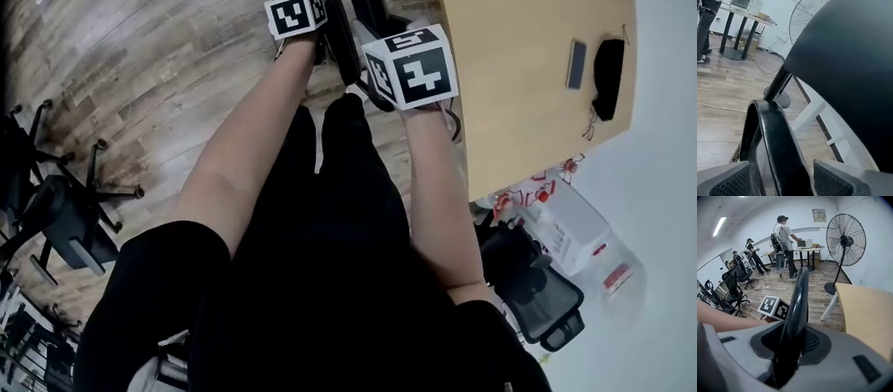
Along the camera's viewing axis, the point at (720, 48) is 1.49m out.
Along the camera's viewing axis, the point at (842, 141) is 1.27m out.
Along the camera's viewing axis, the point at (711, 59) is 1.28m out.
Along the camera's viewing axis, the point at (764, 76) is 1.74m out.
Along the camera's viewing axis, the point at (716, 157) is 0.54m out.
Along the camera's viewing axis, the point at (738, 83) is 1.24m out.
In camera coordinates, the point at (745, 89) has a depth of 1.24m.
